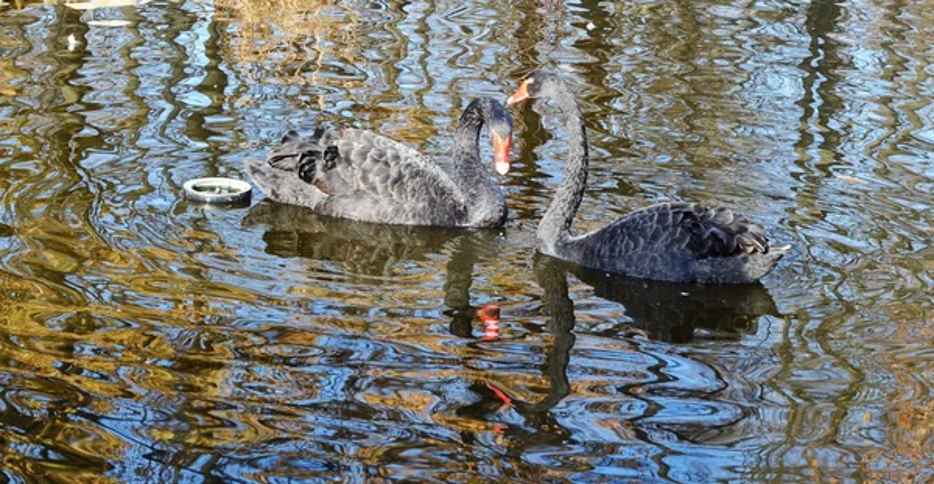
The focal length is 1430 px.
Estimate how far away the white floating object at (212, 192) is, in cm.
774.2
